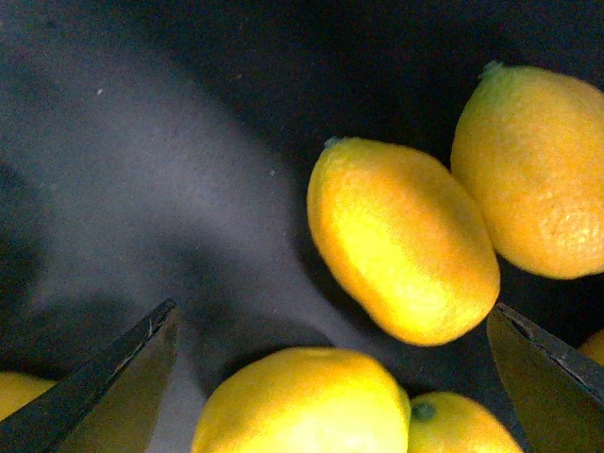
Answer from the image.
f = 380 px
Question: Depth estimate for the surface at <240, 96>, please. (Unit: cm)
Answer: About 14 cm.

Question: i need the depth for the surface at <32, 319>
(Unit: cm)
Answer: About 12 cm.

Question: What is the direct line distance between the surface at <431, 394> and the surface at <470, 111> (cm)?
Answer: About 11 cm.

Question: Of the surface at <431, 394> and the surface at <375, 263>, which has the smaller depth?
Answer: The surface at <375, 263>.

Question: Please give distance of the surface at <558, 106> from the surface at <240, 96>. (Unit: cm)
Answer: About 11 cm.

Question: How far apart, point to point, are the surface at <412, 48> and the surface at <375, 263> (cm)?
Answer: About 10 cm.

